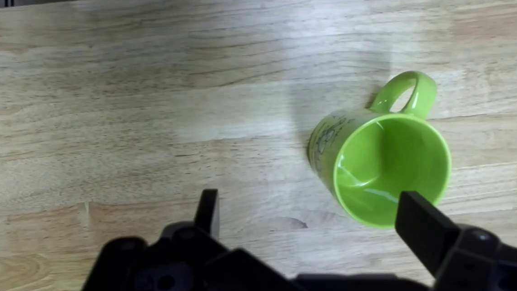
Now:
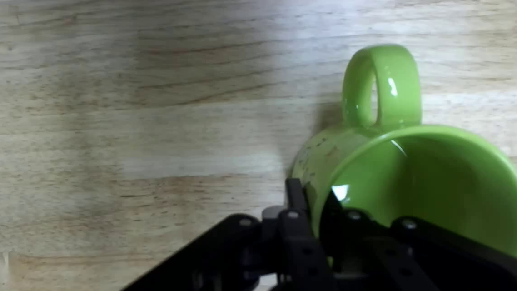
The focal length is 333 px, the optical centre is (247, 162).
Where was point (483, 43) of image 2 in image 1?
[429, 38]
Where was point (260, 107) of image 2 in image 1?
[277, 87]
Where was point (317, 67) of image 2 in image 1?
[318, 57]
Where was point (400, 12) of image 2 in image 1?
[373, 18]
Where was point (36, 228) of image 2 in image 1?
[110, 183]
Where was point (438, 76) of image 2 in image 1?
[400, 61]
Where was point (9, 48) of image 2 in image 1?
[90, 46]
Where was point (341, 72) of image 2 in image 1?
[334, 61]
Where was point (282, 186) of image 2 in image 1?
[294, 144]
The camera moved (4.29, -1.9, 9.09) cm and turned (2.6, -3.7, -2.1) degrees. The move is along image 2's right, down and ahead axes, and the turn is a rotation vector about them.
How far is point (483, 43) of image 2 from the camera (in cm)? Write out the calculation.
In image 1: (429, 38)
Lens distortion: small
Corrected for the turn = (429, 38) rotated by (-2.6, 3.7, 2.1) degrees = (459, 58)
Parallax in x = 459 - 483 = -24 px
Pixels from centre = 459 - 247 = 212 px
Depth = (focal length * move right - pixels from centre * move ahead) / parallax = (333 * 4.29 - 212 * 9.09) / (-24) = (1428.57 - 1927.08) / (-24) = -498.51 / (-24) = 20.8 cm
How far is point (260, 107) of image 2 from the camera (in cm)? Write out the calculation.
In image 1: (277, 87)
Lens distortion: small
Corrected for the turn = (277, 87) rotated by (-2.6, 3.7, 2.1) degrees = (301, 104)
Parallax in x = 301 - 260 = 41 px
Pixels from centre = 301 - 247 = 54 px
Depth = (focal length * move right - pixels from centre * move ahead) / parallax = (333 * 4.29 - 54 * 9.09) / 41 = (1428.57 - 490.86) / 41 = 937.71 / 41 = 22.9 cm
